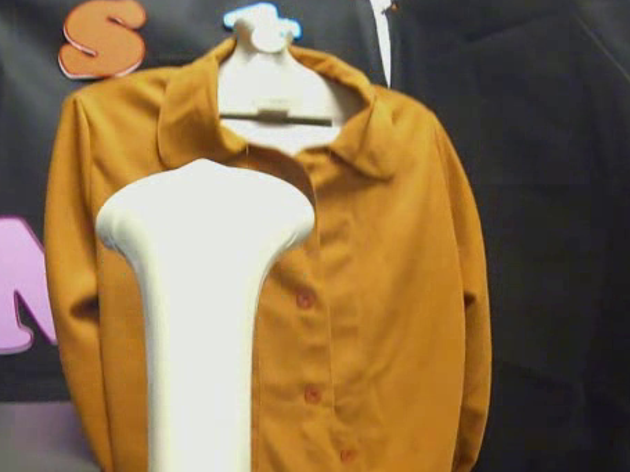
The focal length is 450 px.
distance from the mustard-brown buttoned shirt near [373, 312] to pixel [297, 395] is roughly 119 millimeters
Out of the upright white plastic garment steamer near [201, 366] and the mustard-brown buttoned shirt near [373, 312], closest to the camera is the upright white plastic garment steamer.
Between pixel [297, 395] and pixel [468, 25], the greater distance from the camera belongs to pixel [468, 25].
